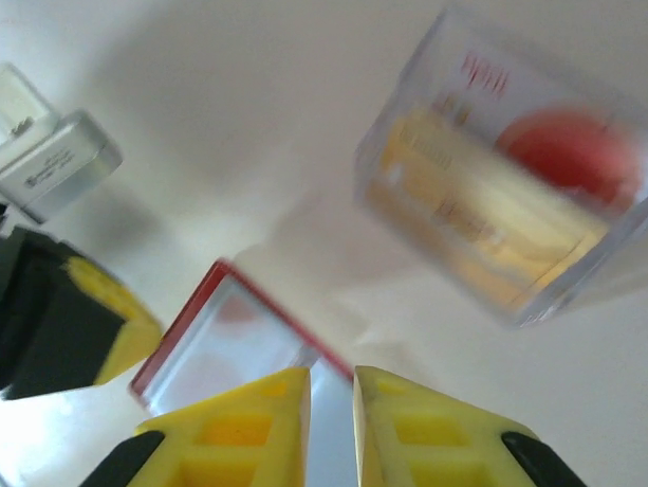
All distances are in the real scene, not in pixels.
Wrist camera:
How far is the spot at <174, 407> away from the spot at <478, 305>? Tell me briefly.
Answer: Roughly 18 cm.
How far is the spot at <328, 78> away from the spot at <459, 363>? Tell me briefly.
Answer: Roughly 17 cm.
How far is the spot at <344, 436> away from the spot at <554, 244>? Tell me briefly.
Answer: Roughly 14 cm.
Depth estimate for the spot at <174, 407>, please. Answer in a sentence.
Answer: That's 25 cm.
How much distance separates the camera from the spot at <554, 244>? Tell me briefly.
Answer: 16 cm.
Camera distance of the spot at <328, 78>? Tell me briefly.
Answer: Approximately 23 cm.
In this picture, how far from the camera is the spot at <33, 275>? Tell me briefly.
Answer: Around 17 cm.
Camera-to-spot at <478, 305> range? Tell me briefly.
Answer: Estimated at 20 cm.
